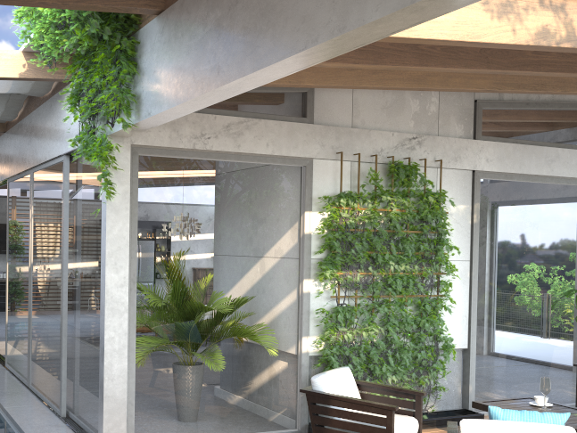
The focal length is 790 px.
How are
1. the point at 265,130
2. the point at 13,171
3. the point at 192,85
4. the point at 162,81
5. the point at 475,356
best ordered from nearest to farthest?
the point at 192,85, the point at 162,81, the point at 265,130, the point at 475,356, the point at 13,171

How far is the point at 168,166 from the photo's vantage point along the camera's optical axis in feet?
22.9

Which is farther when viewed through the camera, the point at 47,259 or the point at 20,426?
the point at 47,259

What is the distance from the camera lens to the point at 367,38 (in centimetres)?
354

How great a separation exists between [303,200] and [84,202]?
215 centimetres

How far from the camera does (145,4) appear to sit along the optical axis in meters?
5.48

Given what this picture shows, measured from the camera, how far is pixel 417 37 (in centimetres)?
546

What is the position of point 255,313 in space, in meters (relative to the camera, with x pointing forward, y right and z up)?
(7.37, -0.31, -0.91)

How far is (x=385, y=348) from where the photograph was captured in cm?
777

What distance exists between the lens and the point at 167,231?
274 inches

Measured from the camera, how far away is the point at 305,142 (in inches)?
300

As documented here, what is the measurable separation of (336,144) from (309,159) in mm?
338

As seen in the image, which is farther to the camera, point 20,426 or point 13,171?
point 13,171

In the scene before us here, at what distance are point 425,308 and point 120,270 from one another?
3137 mm

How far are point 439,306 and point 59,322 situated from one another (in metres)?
3.95

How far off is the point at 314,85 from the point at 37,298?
4427 millimetres

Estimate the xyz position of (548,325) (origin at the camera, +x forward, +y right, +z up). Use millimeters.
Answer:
(9155, 2961, -1251)

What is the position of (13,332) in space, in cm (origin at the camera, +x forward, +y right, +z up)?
(1062, -379, -160)

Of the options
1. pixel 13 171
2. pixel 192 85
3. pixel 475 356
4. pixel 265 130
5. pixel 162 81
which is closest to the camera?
pixel 192 85

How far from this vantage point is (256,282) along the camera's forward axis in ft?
24.2

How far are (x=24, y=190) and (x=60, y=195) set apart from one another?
6.90 feet

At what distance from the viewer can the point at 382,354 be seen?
309 inches
